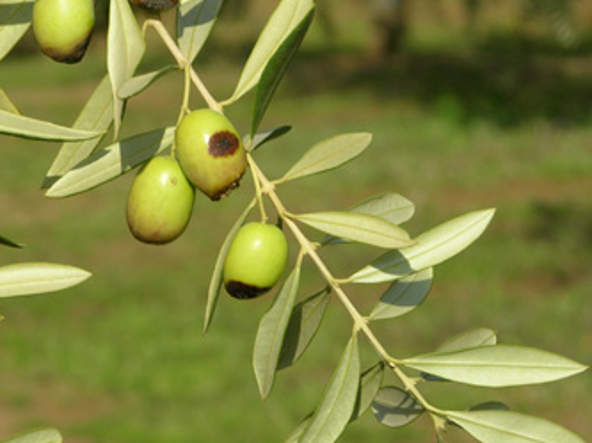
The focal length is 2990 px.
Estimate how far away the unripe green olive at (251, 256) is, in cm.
79.3
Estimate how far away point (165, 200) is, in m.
0.801
